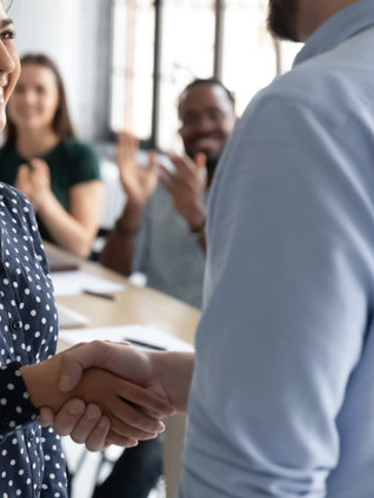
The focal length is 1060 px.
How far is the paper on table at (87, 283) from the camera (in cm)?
306.4
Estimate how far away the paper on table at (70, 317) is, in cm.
258.2
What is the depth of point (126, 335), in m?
2.461
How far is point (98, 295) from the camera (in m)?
2.929
